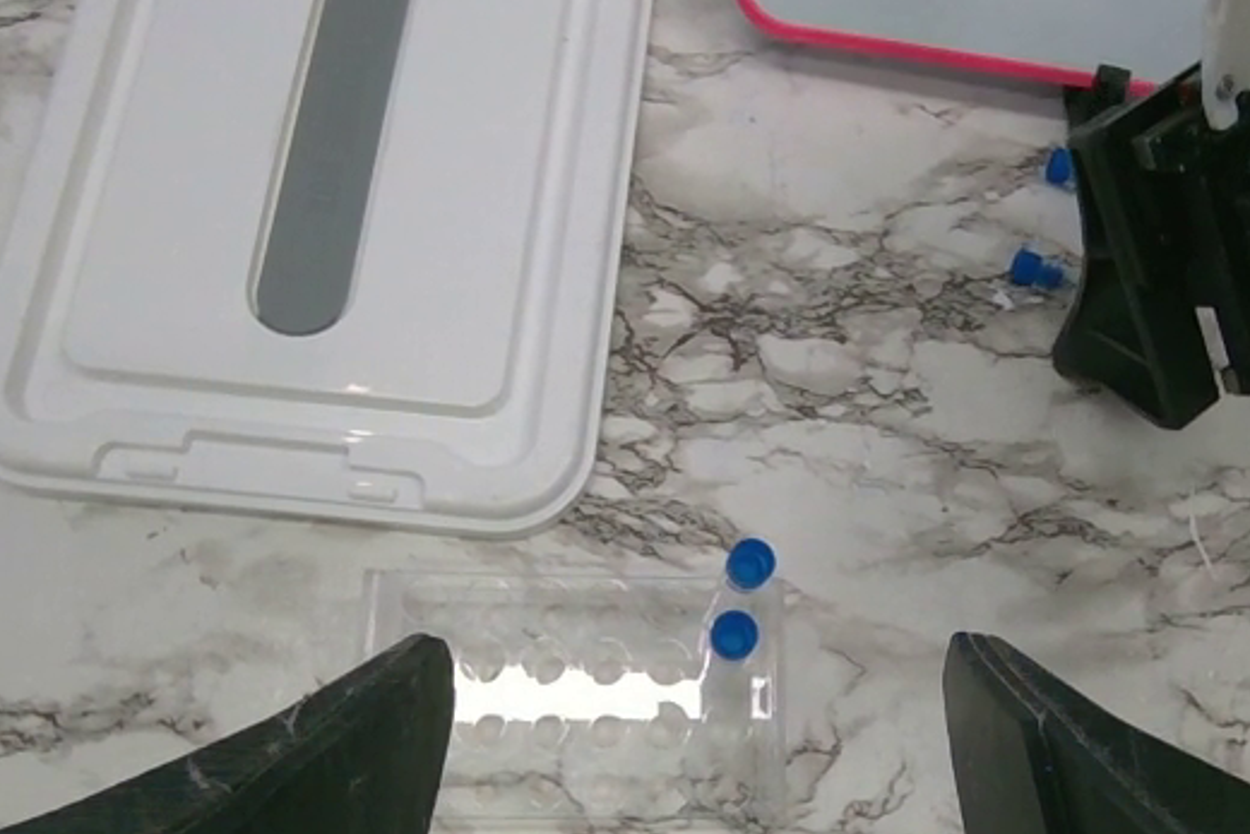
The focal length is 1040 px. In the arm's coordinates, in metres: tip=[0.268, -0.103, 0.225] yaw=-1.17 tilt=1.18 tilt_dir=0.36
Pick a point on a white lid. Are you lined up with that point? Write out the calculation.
White lid: at (296, 332)
Going straight down, the gripper lands at: (665, 774)
Error right in the picture ≈ -0.132 m
Error up in the picture ≈ 0.148 m
Picture right, in the arm's axes = (cos(yaw), sin(yaw)) = (cos(-1.17), sin(-1.17)) = (0.390, -0.921)
Picture up, in the arm's axes = (-sin(yaw), cos(yaw)) = (0.921, 0.390)
Move = error right · picture right + error up · picture up = -0.132 · (0.390, -0.921) + 0.148 · (0.921, 0.390) = (0.085, 0.179) m
Goal = tip + move = (0.268, -0.103) + (0.085, 0.179) = (0.353, 0.076) m
Length of the move = √(0.085² + 0.179²) = 0.198 m
Lined up (within 0.02 m)? 0.198 ≥ 0.02, so no
